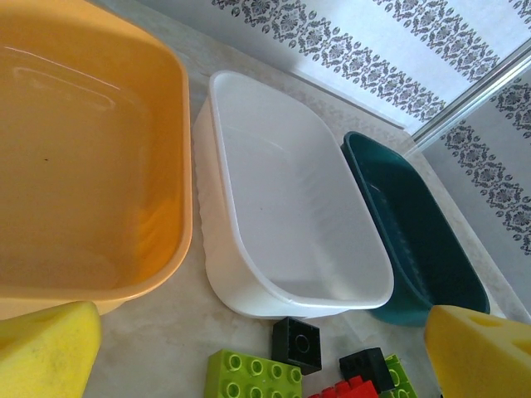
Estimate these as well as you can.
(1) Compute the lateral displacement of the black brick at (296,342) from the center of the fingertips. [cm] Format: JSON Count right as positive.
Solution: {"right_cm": 2.5}
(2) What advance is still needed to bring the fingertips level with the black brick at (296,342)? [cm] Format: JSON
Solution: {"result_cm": 9.9}
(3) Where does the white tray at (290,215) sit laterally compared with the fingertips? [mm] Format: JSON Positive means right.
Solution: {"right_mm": 30}
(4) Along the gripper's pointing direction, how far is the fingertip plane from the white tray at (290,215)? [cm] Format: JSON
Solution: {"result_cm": 24.0}
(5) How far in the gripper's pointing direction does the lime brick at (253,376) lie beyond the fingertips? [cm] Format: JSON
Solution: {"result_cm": 6.7}
